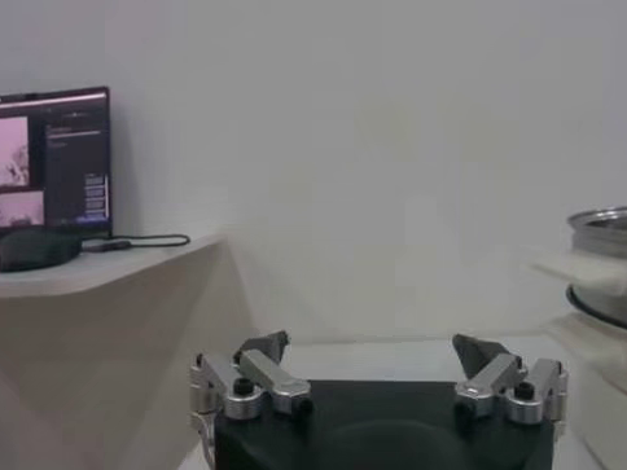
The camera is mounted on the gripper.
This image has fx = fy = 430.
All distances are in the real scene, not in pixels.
Measured point to point, the spot at (202,101) and the spot at (430,109) are 37.9 cm apart.
The spot at (226,201) lies at a distance from the spot at (499,301) of about 48.4 cm.
Along the camera's viewing axis, the spot at (430,109) is 65.9 cm out.
